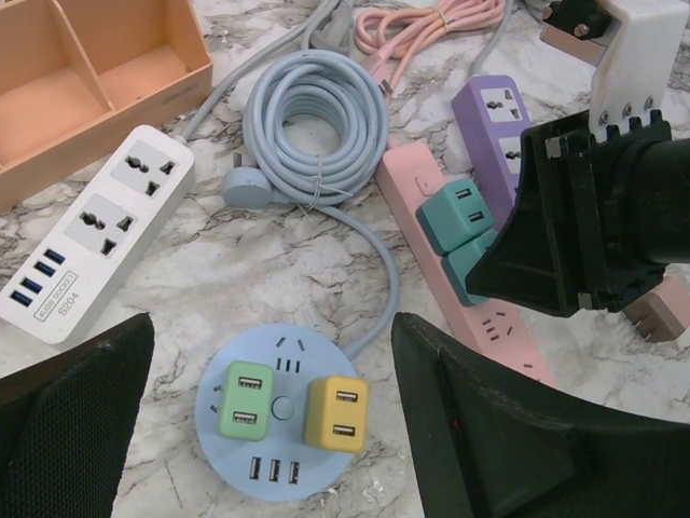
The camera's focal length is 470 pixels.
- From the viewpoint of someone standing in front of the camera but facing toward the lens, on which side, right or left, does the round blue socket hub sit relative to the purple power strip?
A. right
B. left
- A
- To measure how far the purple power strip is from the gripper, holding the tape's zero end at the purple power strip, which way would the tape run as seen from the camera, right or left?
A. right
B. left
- B
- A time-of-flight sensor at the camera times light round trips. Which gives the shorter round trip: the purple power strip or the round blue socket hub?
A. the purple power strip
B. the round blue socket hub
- B
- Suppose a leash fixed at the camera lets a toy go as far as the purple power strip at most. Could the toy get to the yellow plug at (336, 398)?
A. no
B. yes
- B
